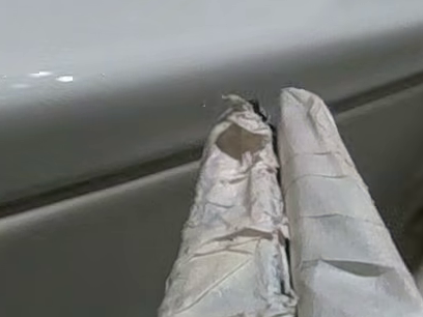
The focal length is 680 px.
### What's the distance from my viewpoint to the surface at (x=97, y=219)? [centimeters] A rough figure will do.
19 cm

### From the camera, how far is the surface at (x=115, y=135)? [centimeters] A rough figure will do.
17 cm

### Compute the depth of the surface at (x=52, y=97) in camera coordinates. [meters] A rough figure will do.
0.15 m

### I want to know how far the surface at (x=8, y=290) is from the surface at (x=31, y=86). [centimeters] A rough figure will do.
6 cm

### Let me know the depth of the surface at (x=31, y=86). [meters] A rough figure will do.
0.15 m

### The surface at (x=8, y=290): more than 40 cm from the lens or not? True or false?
false

